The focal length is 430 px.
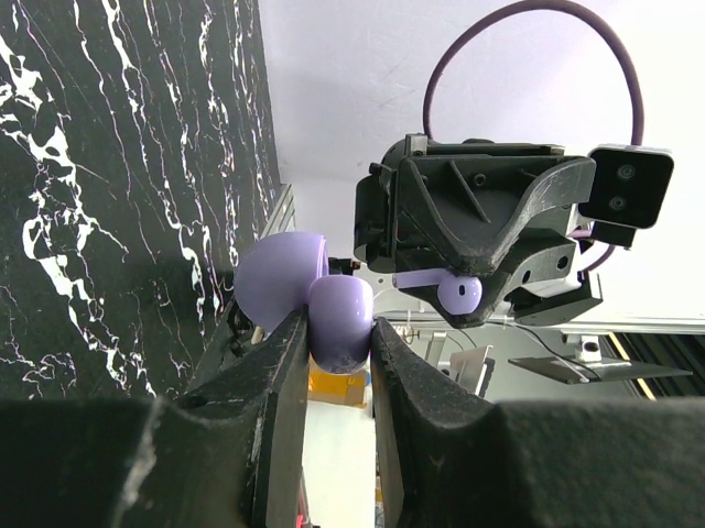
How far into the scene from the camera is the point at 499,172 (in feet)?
0.697

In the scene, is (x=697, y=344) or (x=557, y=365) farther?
(x=697, y=344)

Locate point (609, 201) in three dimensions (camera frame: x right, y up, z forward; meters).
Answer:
(0.152, 0.037, 0.245)

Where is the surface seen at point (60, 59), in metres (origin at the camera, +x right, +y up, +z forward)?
(-0.157, 0.115, 0.235)

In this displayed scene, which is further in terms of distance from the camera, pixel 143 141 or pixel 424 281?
pixel 143 141

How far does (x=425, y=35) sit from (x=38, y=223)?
2.002 feet

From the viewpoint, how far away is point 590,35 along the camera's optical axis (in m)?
0.631

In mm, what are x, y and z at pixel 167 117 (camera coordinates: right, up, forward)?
(-147, 125, 357)

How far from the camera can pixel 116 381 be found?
0.954 feet

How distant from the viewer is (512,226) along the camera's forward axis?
17.1 centimetres

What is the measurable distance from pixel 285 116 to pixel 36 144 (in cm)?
55.7

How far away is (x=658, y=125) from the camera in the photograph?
69.6 cm

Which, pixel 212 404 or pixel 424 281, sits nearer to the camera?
pixel 212 404

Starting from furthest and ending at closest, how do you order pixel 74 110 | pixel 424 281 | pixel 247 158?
pixel 247 158 > pixel 74 110 > pixel 424 281

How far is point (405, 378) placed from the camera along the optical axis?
8.9cm

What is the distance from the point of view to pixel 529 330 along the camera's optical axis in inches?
33.66

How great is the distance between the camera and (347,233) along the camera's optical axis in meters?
0.872

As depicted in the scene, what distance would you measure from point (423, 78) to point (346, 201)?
258mm

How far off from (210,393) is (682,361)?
10.915ft

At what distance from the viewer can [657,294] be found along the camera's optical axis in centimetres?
89.0

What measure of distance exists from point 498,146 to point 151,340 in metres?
0.284

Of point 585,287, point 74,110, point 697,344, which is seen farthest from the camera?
point 697,344

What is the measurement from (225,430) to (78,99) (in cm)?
27.3
